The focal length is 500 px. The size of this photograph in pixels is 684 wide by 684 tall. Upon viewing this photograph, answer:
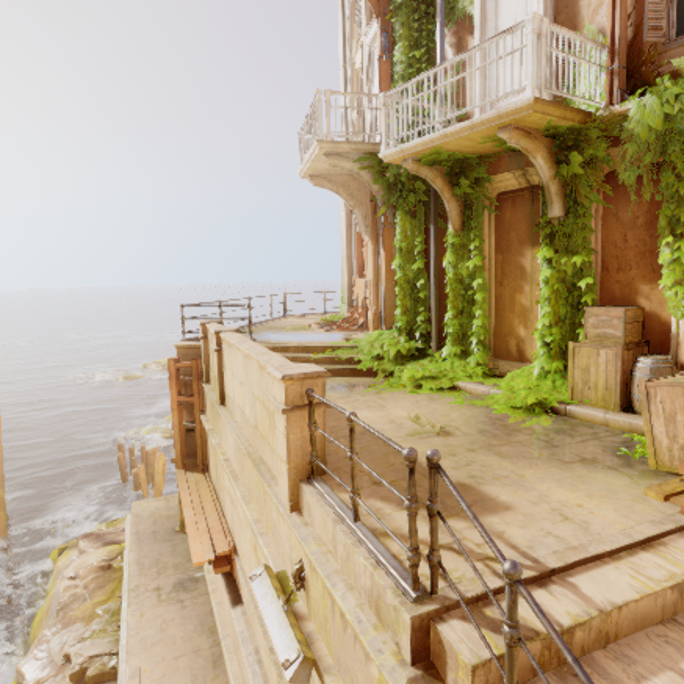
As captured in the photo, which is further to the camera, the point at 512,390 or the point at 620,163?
the point at 512,390

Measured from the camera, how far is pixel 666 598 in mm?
3550

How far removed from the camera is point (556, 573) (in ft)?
12.3

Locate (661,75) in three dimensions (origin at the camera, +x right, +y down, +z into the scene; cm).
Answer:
(470, -391, 709)

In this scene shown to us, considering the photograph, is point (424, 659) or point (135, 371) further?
point (135, 371)

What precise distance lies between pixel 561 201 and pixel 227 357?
650 cm

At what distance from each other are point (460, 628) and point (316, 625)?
2.12 metres

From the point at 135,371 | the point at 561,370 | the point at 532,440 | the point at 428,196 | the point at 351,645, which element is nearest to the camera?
the point at 351,645

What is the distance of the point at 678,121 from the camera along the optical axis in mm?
6413

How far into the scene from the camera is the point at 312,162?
12.7 metres

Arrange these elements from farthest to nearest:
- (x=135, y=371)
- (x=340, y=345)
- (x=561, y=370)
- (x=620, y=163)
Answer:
(x=135, y=371) → (x=340, y=345) → (x=561, y=370) → (x=620, y=163)

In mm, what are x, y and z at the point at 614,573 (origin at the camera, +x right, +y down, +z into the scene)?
(2053, 1738, 3723)

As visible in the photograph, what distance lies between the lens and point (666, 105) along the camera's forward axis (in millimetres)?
6465

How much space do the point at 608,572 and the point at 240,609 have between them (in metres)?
6.66

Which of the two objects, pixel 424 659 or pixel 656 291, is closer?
pixel 424 659

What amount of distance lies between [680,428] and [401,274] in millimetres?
7387

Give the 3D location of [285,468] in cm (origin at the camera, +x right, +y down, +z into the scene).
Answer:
(-61, 140, 562)

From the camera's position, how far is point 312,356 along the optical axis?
11758mm

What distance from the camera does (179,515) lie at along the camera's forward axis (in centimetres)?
1479

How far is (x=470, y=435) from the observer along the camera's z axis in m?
6.83

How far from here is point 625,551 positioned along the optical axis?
13.1 feet

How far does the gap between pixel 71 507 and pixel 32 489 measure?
13.3ft

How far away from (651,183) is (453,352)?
4746mm
